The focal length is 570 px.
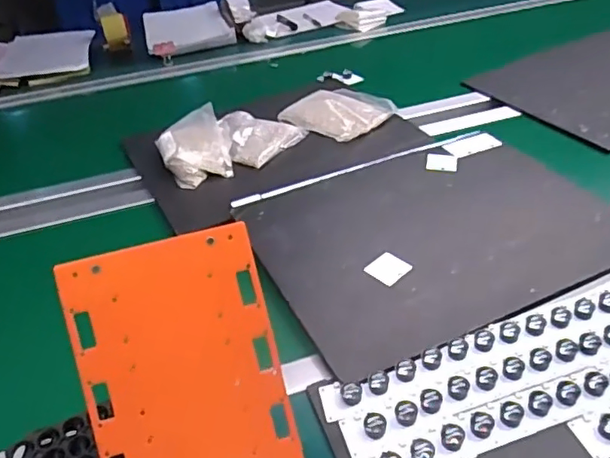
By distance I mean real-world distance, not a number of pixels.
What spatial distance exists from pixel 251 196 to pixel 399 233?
0.242 m

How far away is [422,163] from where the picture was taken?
36.66 inches

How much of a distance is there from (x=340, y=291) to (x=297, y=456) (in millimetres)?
261

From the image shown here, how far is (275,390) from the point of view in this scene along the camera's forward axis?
0.494 m

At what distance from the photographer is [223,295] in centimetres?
49.0

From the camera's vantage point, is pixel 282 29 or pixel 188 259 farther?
pixel 282 29

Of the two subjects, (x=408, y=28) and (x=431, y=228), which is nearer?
(x=431, y=228)

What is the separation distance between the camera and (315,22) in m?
1.606

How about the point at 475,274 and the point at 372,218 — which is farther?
the point at 372,218

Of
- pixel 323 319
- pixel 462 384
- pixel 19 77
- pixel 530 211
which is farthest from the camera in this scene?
pixel 19 77

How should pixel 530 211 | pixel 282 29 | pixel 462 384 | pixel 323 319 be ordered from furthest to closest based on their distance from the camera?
pixel 282 29, pixel 530 211, pixel 323 319, pixel 462 384

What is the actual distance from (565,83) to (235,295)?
97.2 centimetres

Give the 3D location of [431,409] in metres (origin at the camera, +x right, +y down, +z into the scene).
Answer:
(0.130, 0.185, 0.585)

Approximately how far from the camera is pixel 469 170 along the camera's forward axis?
899 millimetres

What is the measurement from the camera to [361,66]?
155.5 cm

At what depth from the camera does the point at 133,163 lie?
1001 mm

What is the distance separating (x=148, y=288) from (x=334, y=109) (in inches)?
26.47

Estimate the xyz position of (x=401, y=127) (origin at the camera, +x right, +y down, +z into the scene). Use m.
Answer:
(0.181, -0.189, 1.067)

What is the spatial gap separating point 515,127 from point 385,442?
72.4cm

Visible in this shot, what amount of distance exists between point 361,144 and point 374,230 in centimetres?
25.4

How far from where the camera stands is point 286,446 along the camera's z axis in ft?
1.619

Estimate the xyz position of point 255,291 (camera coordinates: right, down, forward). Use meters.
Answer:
(-0.043, 0.055, 0.496)

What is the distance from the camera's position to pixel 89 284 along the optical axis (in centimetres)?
46.7
